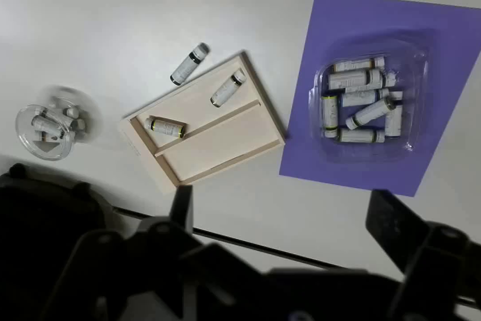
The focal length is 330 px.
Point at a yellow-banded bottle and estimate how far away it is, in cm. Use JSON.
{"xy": [168, 127], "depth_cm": 63.3}
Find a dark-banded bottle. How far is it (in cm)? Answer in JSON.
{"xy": [226, 90], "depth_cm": 58.0}
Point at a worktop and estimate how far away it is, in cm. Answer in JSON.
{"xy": [112, 44], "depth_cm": 60.2}
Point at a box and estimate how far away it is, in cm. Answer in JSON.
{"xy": [219, 149], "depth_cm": 65.6}
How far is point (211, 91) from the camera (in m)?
0.604
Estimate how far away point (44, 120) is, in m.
0.657
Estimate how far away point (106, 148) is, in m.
0.712
